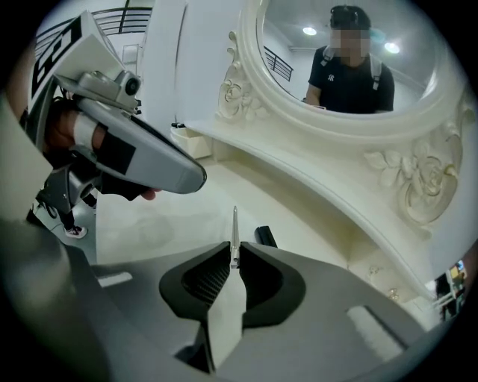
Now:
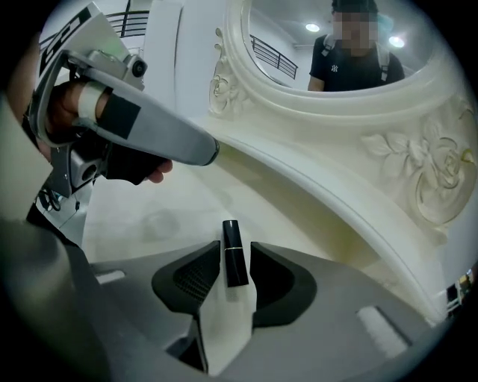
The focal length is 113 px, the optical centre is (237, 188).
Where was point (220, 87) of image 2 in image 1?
[233, 93]
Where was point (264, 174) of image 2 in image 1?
[274, 179]
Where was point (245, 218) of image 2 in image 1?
[266, 220]
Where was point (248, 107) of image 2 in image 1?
[260, 115]
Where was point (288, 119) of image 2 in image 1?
[300, 131]
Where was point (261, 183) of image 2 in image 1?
[274, 187]
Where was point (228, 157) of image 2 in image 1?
[241, 162]
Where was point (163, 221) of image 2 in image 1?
[191, 225]
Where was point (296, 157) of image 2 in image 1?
[311, 167]
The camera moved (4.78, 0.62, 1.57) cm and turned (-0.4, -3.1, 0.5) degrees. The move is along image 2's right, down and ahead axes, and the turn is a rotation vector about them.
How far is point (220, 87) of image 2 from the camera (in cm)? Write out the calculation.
Same point in image 1: (233, 93)
Lens distortion: too large to triangulate
Depth by eye ≈ 25.6 cm
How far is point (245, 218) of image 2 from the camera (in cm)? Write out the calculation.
Same point in image 1: (266, 220)
Lens distortion: small
Corrected for the turn = (266, 220) rotated by (0.4, 3.1, -0.5) degrees = (273, 219)
Shift in x = 273 - 245 = 28 px
Pixels from centre = 273 - 237 = 36 px
Depth = (focal length * move right - pixels from centre * move ahead) / shift = (113 * 4.78 - 36 * 1.57) / 28 = (540.14 - 56.52) / 28 = 483.62 / 28 = 17.3 cm
